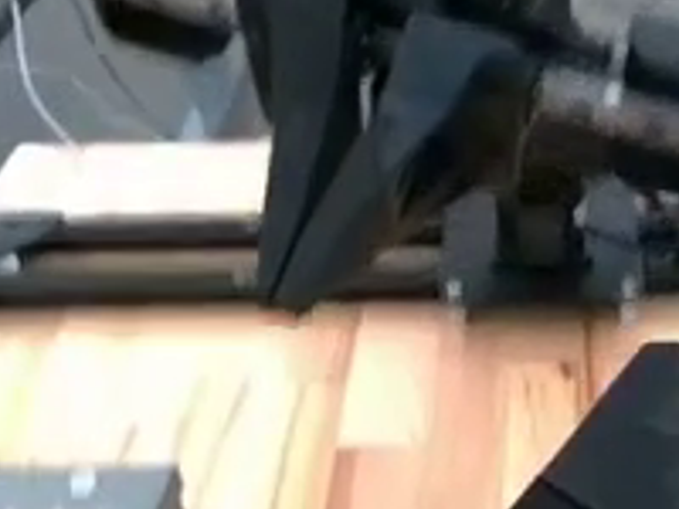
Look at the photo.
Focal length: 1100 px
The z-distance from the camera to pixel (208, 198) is 81.3 cm.
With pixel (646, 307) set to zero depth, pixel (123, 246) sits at 10.2 cm.
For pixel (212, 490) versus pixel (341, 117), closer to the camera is pixel (341, 117).
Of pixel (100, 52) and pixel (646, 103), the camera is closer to pixel (646, 103).
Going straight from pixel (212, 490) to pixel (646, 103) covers 39.8 cm.
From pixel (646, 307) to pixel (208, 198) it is 32.2 cm.
